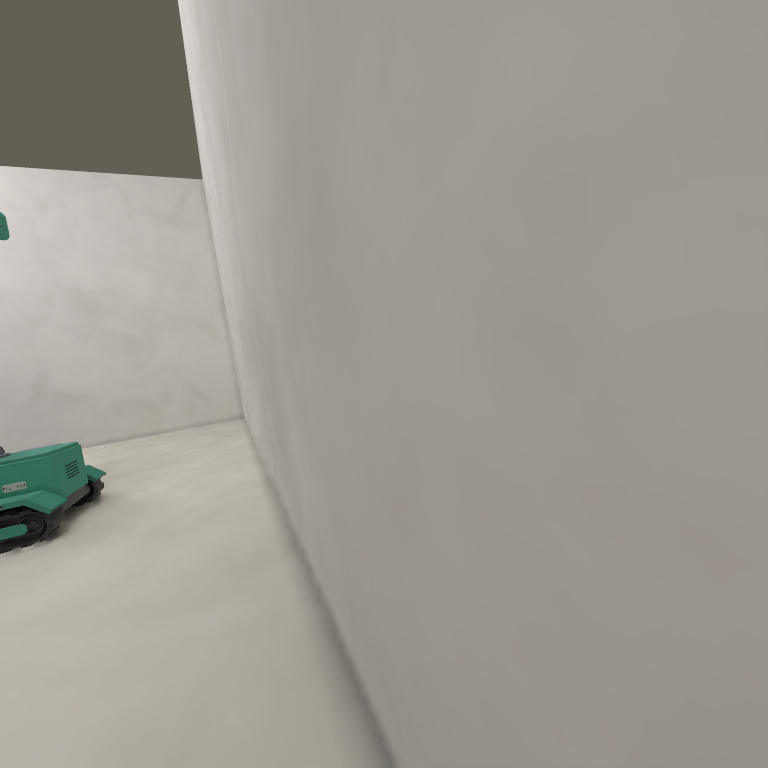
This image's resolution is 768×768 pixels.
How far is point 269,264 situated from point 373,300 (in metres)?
0.353

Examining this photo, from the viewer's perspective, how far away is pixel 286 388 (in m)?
0.519

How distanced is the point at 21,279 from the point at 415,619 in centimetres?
434.3

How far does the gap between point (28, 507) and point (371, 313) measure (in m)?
1.337

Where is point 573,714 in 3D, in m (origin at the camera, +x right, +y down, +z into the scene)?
(0.055, 0.095, 0.100)

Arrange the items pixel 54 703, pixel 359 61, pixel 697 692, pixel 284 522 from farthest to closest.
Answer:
pixel 284 522, pixel 54 703, pixel 359 61, pixel 697 692

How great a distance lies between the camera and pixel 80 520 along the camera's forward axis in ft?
3.650

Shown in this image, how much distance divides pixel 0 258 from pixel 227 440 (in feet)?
8.885

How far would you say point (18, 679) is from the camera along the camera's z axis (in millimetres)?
472

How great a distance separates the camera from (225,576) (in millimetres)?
652

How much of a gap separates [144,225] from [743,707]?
4.374 meters

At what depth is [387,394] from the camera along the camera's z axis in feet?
0.603

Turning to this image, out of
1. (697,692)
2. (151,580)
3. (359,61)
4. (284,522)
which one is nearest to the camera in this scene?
(697,692)

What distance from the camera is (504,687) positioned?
0.129 m

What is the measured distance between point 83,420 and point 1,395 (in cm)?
59.9

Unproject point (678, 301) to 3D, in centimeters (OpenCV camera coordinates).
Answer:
(5.2, -1.5, 6.2)

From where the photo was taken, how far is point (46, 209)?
10.079ft

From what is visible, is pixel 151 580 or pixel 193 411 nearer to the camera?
pixel 151 580

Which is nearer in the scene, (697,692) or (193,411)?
(697,692)

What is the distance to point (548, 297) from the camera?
85mm

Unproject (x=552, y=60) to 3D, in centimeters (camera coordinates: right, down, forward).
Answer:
(3.6, -7.0, 7.5)

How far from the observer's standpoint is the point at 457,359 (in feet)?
0.404

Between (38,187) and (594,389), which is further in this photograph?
(38,187)
